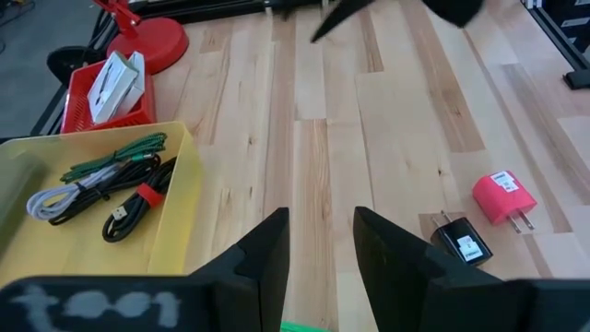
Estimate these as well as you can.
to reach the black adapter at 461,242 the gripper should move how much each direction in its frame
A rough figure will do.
right 131 mm, down 92 mm, forward 123 mm

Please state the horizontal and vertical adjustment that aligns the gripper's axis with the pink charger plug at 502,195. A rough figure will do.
right 179 mm, down 61 mm

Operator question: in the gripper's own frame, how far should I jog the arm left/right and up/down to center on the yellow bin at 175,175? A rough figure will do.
left 136 mm, down 56 mm

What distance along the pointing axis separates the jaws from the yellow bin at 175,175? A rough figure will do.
roughly 190 mm

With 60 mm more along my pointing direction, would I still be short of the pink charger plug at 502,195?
yes

